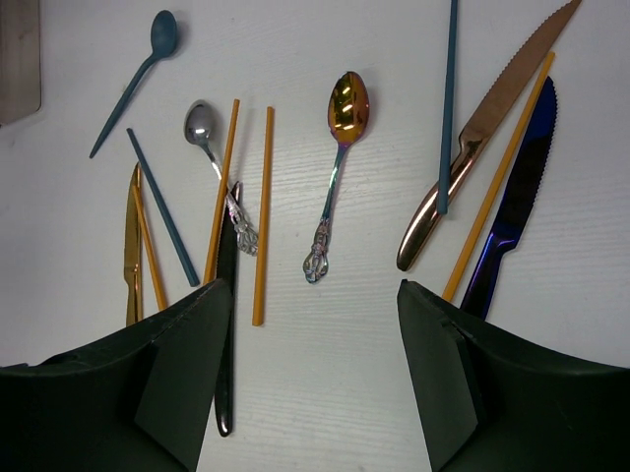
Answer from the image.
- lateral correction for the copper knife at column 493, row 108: right
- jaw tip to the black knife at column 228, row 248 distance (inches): 8
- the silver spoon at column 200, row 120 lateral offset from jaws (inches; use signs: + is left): +4
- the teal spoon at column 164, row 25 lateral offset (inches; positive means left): +6
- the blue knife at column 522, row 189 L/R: right
